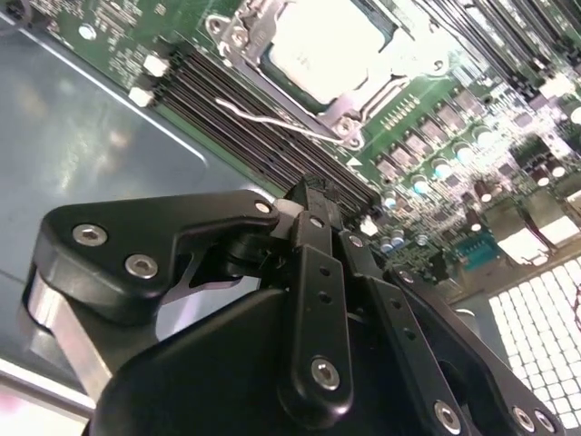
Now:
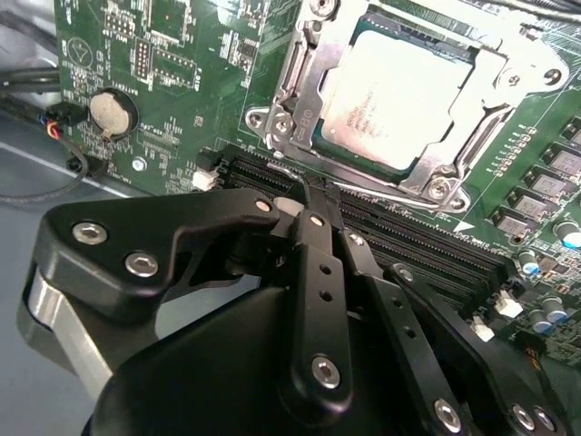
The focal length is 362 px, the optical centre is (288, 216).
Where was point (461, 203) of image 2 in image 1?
[357, 143]
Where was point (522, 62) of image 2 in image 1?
[422, 47]
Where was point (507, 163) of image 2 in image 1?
[395, 121]
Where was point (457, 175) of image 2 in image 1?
[360, 120]
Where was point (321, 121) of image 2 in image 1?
[271, 44]
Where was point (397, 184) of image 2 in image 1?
[315, 115]
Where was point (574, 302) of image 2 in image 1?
[410, 235]
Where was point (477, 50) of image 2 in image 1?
[397, 27]
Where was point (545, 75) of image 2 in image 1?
[434, 63]
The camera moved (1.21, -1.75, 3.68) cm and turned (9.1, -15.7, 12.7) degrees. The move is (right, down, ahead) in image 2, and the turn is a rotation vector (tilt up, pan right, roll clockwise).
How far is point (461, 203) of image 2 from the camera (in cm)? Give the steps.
In image 1: (357, 143)
Lens distortion: small
With the camera's turn undone = (357, 143) rotated by (-9.1, 15.7, -12.7) degrees = (451, 172)
Parallax in y = 172 - 203 = -31 px
Pixels from centre = 172 - 216 = -44 px
Depth = (focal length * move down - pixels from centre * move ahead) / parallax = (362 * (-1.75) - (-44) * 3.68) / (-31) = (-633.5 - (-161.92)) / (-31) = -471.58 / (-31) = 15.2 cm
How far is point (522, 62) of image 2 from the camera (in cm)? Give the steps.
In image 1: (422, 47)
Lens distortion: small
With the camera's turn undone = (422, 47) rotated by (-9.1, 15.7, -12.7) degrees = (495, 58)
Parallax in x = 495 - 522 = -27 px
Pixels from centre = 495 - 288 = 207 px
Depth = (focal length * move right - pixels from centre * move ahead) / parallax = (362 * 1.21 - 207 * 3.68) / (-27) = (438.02 - 761.76) / (-27) = -323.74 / (-27) = 12.0 cm
